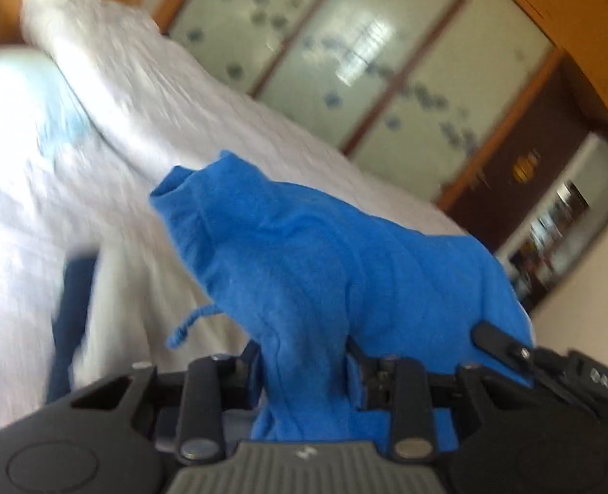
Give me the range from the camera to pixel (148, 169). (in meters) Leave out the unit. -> 0.680
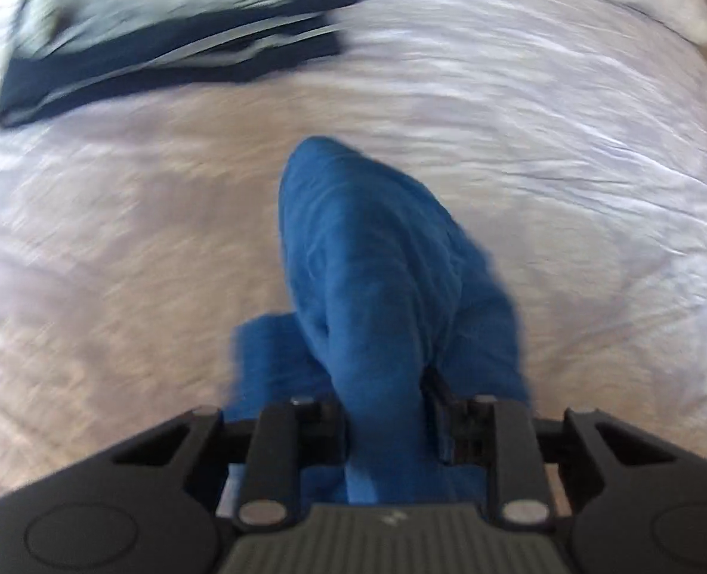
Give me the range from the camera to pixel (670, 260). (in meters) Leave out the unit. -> 0.362
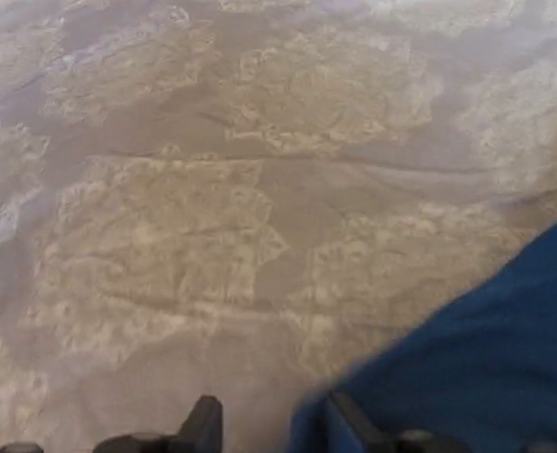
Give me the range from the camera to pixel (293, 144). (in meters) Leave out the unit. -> 0.229
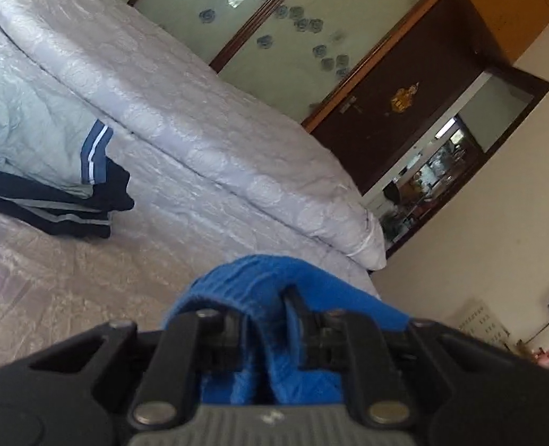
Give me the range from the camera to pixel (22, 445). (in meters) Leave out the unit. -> 0.046
